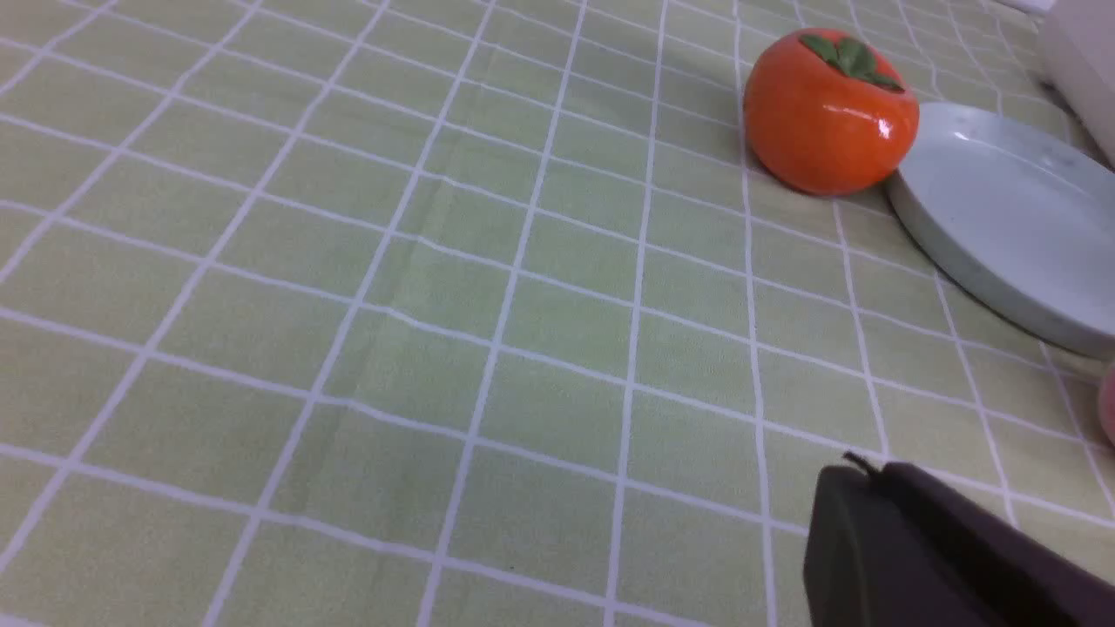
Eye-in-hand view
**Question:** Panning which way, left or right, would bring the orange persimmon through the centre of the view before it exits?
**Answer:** Right.

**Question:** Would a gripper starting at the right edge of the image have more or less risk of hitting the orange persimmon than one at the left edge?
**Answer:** More.

